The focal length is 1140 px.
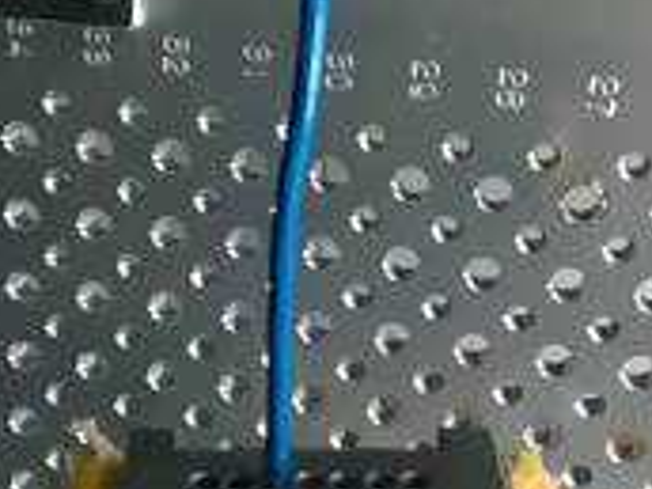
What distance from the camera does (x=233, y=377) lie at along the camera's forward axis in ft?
0.99

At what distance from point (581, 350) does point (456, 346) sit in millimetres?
30

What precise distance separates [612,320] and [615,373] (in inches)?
0.53

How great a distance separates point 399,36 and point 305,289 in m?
0.07

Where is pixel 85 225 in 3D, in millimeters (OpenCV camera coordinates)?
(-63, -5, 296)

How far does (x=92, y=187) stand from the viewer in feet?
0.95

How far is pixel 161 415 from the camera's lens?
0.30 m

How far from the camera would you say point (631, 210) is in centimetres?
26.7

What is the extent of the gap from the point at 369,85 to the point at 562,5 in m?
0.05

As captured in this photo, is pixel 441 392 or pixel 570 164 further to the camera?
pixel 441 392

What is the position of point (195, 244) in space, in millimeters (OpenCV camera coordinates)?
(-33, 0, 289)

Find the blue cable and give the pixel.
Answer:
[297, 191]

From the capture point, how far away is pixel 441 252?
27.8cm

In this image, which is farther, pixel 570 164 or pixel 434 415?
pixel 434 415

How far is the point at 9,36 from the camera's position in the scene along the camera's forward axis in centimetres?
28.3

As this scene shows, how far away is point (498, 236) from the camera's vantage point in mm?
275

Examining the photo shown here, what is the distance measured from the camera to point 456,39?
0.867 feet
